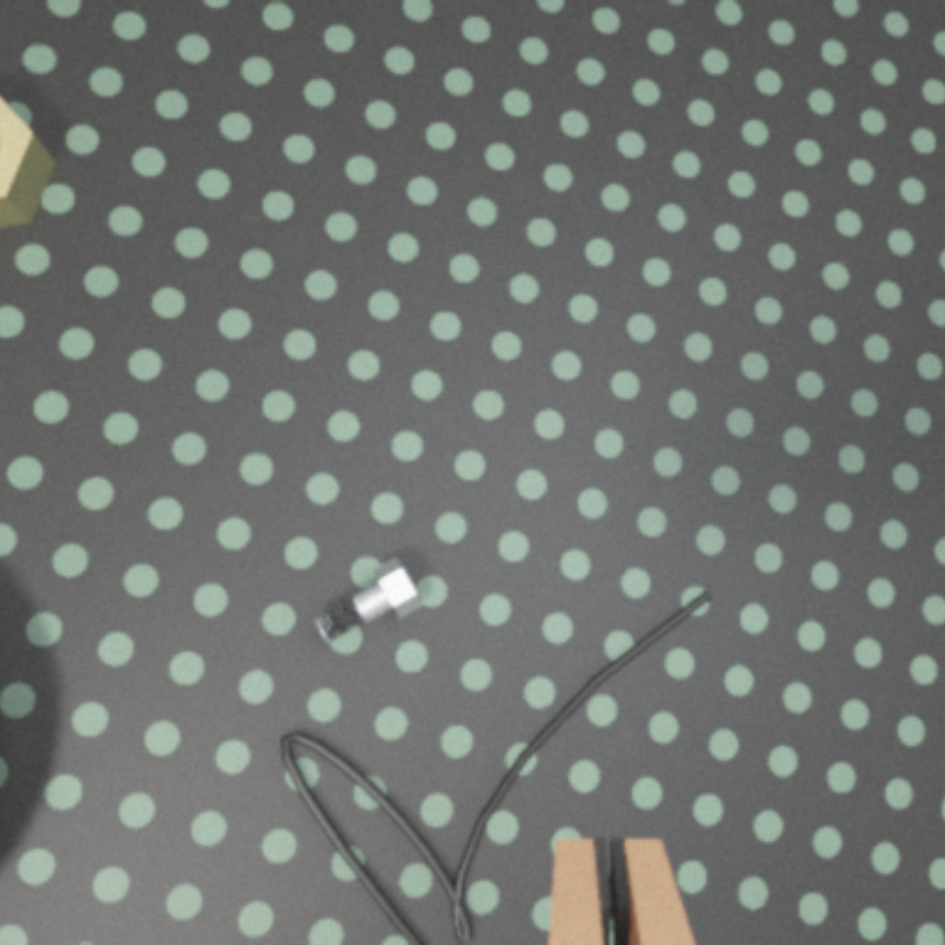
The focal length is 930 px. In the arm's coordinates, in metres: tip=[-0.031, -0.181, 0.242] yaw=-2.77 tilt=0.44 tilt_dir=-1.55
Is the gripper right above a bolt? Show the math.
Bolt: at (372, 601)
Where the gripper would land: (497, 732)
Gap right in the image ≈ -0.042 m
Gap up in the image ≈ 0.043 m
Image right, in the arm's axes = (cos(yaw), sin(yaw)) = (cos(-2.77), sin(-2.77)) = (-0.932, -0.363)
Image up, in the arm's axes = (-sin(yaw), cos(yaw)) = (0.363, -0.932)
Move = gap right × image right + gap up × image up = -0.042 × (-0.932, -0.363) + 0.043 × (0.363, -0.932) = (0.055, -0.025) m
New position = tip + move = (-0.031, -0.181) + (0.055, -0.025) = (0.024, -0.206) m
Length of the move = √(0.055² + (-0.025)²) = 0.060 m
Lined up (within 0.02 m)? 0.060 ≥ 0.02, so no
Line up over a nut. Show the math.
Nut: at (3, 183)
Where the gripper would land: (497, 732)
Gap right in the image ≈ -0.157 m
Gap up in the image ≈ 0.169 m
Image right, in the arm's axes = (cos(yaw), sin(yaw)) = (cos(-2.77), sin(-2.77)) = (-0.932, -0.363)
Image up, in the arm's axes = (-sin(yaw), cos(yaw)) = (0.363, -0.932)
Move = gap right × image right + gap up × image up = -0.157 × (-0.932, -0.363) + 0.169 × (0.363, -0.932) = (0.208, -0.101) m
New position = tip + move = (-0.031, -0.181) + (0.208, -0.101) = (0.177, -0.282) m
Length of the move = √(0.208² + (-0.101)²) = 0.231 m
Already lined up (within 0.02 m)? 0.231 ≥ 0.02, so no
